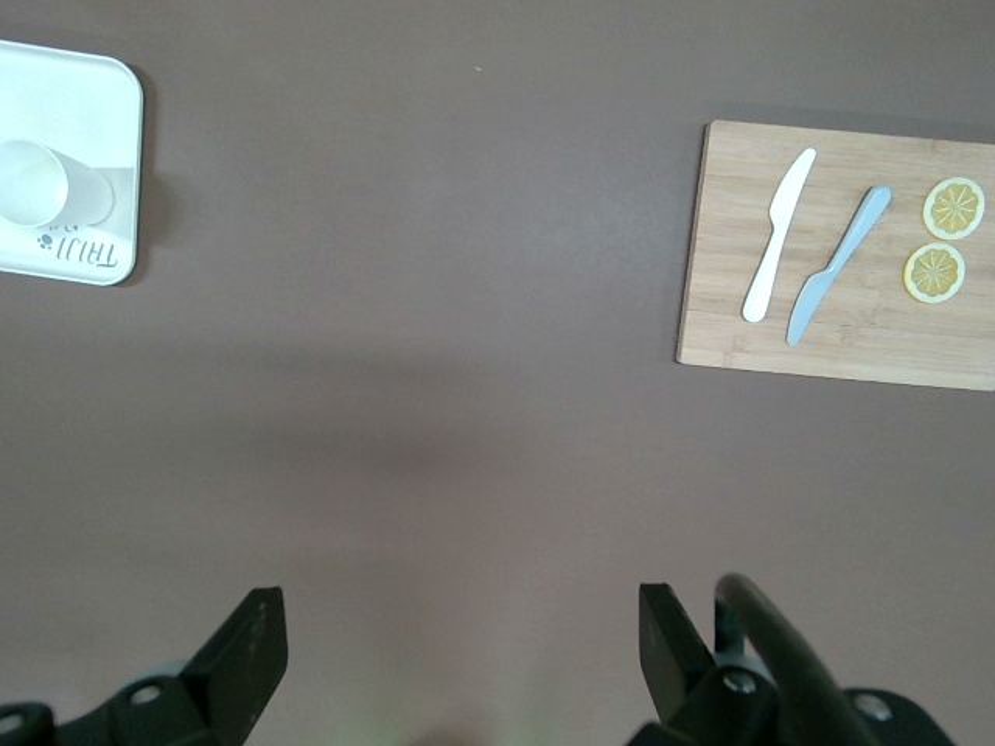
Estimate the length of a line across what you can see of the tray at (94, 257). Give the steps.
Real size ≈ 22.1 cm
Edges: (72, 52), (72, 280)
Size in the image = 280 − 52 = 228 px
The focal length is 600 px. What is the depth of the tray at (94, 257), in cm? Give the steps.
Depth = focal length × real size ÷ size in the image = 600 × 22.1 ÷ 228 = 58.2 cm
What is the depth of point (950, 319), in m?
0.601
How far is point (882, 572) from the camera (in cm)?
65.8
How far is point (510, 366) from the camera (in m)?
0.628
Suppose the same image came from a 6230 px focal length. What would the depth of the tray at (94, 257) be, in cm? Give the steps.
Depth = focal length × real size ÷ size in the image = 6230 × 22.1 ÷ 228 = 603.9 cm
